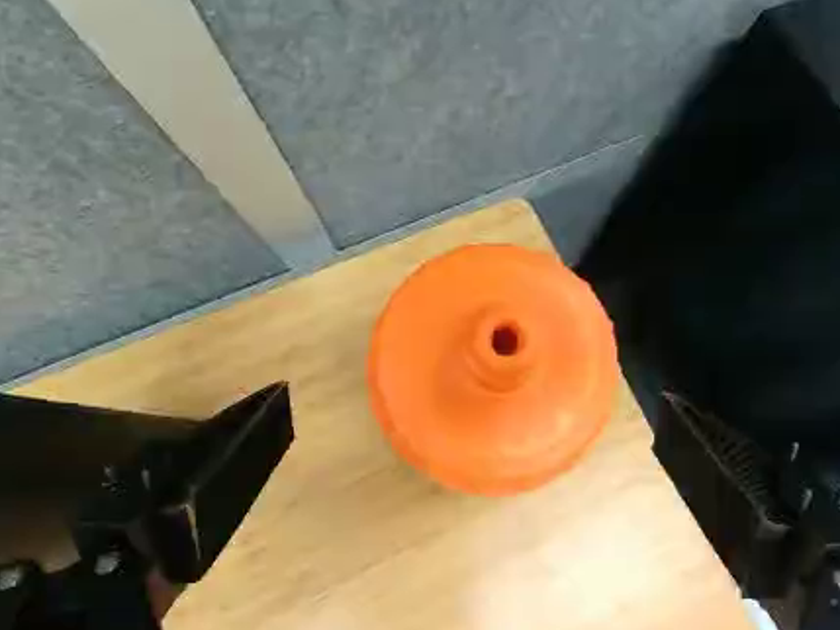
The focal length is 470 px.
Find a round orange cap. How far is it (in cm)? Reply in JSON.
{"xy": [494, 378], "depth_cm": 10.8}
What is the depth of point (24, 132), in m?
0.185
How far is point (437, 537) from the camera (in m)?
0.286
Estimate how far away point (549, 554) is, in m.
0.285
